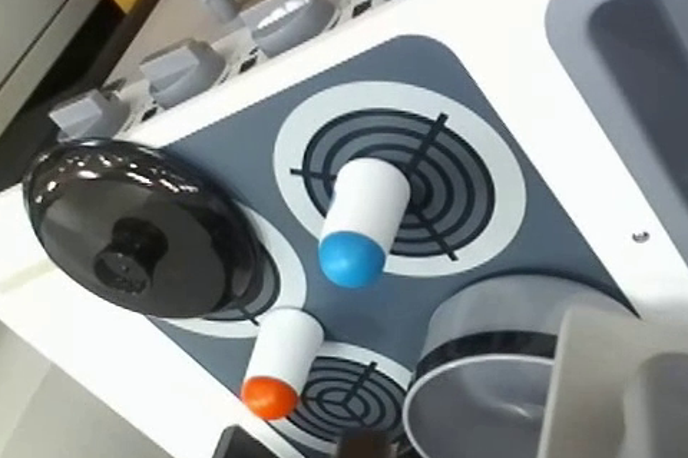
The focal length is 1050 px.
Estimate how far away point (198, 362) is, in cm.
63.0
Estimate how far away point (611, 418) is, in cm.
18.5
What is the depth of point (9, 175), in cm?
109.4
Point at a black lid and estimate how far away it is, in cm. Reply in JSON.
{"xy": [145, 234], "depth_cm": 52.4}
